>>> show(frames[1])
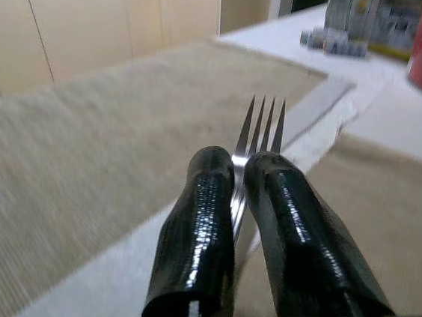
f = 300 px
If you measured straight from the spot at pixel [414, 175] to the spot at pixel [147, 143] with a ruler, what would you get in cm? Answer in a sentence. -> It's about 15.5 centimeters.
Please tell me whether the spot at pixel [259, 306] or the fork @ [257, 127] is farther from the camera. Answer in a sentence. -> The fork @ [257, 127] is further.
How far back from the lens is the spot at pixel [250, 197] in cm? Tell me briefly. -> Approximately 10.0 centimeters.
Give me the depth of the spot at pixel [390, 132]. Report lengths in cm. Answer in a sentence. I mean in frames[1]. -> It's 20.4 centimeters away.
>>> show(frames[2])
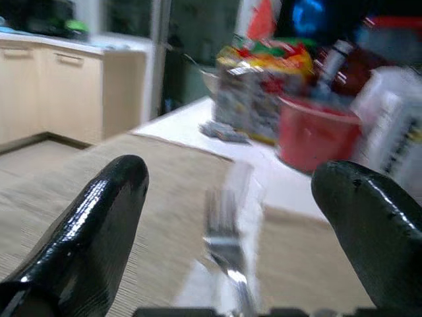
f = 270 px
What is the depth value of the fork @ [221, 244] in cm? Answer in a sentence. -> The fork @ [221, 244] sits about 19.6 centimeters away.
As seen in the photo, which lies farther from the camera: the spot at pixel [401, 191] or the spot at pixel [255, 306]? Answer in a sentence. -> The more distant is the spot at pixel [255, 306].
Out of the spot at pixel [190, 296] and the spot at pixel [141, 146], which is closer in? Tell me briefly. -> Should be the spot at pixel [190, 296].
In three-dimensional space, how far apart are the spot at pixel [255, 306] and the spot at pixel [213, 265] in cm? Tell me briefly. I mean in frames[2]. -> Looks like 3.8 centimeters.
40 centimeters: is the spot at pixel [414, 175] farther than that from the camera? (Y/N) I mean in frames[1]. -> N
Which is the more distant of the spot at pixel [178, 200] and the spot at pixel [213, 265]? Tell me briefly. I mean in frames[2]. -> the spot at pixel [178, 200]
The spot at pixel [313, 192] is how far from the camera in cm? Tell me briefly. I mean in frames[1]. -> Estimated at 7.5 centimeters.
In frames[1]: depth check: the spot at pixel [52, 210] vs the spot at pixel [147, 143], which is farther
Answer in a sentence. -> I'd go with the spot at pixel [147, 143].
